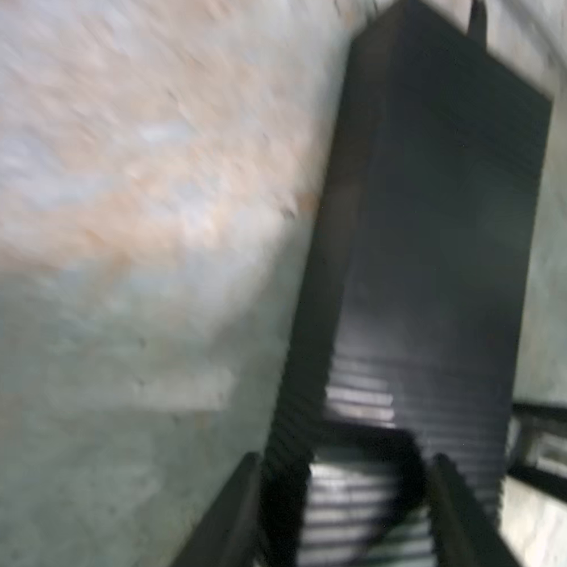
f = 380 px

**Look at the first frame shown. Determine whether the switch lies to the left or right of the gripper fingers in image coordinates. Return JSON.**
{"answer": "right"}

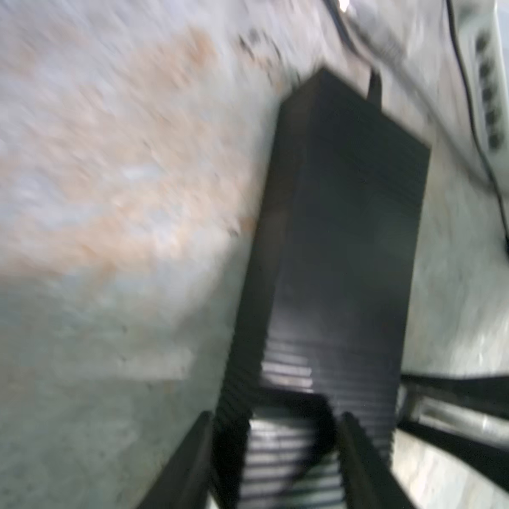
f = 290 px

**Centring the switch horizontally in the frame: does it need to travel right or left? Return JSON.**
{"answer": "left"}

